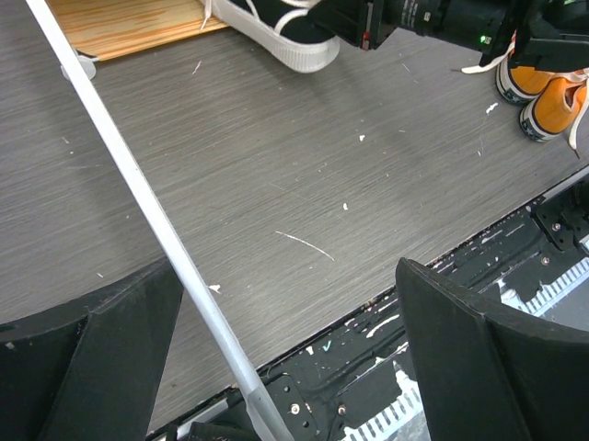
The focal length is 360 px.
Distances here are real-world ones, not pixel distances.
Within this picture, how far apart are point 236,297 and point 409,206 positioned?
253 millimetres

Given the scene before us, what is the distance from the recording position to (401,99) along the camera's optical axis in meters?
0.529

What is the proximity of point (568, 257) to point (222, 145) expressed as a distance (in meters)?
0.504

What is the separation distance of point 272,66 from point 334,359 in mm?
391

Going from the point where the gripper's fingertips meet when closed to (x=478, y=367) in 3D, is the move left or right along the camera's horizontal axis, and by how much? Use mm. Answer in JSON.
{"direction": "right", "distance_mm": 46}

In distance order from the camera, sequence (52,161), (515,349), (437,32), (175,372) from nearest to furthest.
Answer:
(515,349), (437,32), (175,372), (52,161)

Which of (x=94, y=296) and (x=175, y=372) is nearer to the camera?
(x=94, y=296)

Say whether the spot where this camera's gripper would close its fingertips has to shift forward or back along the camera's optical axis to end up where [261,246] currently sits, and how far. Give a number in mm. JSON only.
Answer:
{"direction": "forward", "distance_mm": 275}

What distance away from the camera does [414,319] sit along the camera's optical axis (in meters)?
0.127

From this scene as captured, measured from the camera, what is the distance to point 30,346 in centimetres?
6.2

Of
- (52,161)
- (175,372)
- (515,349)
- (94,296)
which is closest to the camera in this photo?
(515,349)

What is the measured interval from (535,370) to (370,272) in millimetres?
383

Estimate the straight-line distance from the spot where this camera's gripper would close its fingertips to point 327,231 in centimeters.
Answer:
30.0

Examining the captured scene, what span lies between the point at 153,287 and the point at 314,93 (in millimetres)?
440

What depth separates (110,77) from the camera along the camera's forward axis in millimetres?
446

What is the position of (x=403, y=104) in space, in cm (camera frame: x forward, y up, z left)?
(52.7, 17.3, -16.0)

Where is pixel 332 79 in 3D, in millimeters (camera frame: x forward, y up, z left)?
(514, 204, -54)

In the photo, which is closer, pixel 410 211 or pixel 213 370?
pixel 213 370

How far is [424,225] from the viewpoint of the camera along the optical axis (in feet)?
1.564

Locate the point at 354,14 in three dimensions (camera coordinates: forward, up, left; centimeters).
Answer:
(38.3, 22.3, -6.4)

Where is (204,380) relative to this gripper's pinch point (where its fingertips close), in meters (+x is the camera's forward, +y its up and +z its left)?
(0.223, -0.149, 0.091)

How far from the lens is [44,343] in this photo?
0.065m

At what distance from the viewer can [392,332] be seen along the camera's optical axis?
426mm

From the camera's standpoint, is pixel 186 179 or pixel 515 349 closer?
pixel 515 349

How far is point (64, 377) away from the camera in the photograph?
0.071m

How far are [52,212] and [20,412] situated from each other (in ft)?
1.286

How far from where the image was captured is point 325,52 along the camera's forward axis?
17.33 inches
